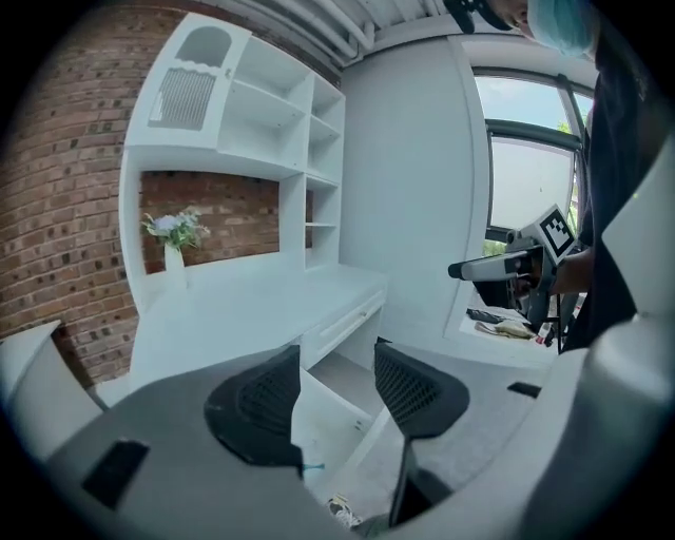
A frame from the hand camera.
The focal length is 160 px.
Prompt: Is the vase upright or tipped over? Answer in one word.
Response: Upright

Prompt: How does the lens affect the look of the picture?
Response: It is a wide fisheye view, with curved lines and dark, rounded corners.

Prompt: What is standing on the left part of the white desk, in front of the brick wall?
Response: It is a white vase holding a bunch of flowers.

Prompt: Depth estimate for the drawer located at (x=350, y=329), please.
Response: Approximately 61.4 centimeters.

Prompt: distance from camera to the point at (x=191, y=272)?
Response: That's 58.0 centimeters.

